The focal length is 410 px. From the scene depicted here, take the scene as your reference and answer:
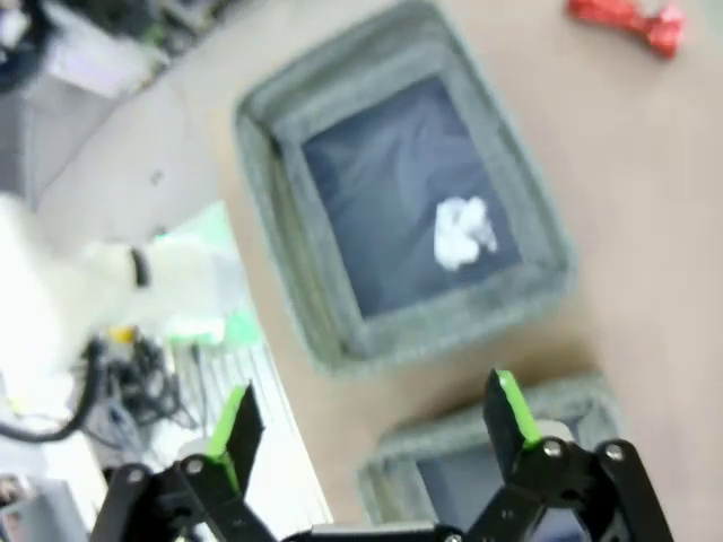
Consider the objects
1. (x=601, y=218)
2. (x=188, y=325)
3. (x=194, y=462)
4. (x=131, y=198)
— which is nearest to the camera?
(x=194, y=462)

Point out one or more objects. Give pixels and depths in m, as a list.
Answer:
- red can [627, 23]: 0.266 m
- white tissue wad [463, 236]: 0.344 m

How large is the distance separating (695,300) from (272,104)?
448 mm

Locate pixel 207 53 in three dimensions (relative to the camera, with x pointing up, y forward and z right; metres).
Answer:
(1.113, 1.694, -0.732)

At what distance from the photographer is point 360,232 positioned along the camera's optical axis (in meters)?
0.40

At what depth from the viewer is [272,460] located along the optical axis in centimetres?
60.9

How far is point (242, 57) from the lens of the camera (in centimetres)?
160.6

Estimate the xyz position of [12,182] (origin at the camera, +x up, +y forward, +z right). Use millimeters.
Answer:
(770, 2276, -2629)

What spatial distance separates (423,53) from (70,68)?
2.13 m

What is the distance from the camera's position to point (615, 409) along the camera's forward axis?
238 mm

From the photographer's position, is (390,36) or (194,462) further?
(390,36)

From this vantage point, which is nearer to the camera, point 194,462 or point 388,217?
point 194,462

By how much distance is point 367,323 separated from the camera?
389mm

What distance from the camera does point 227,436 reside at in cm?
11.4

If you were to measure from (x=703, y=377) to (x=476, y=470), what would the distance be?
235mm

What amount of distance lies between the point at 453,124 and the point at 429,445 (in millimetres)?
281

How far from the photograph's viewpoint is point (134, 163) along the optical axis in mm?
1864

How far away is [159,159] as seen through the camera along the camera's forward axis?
1.78 m
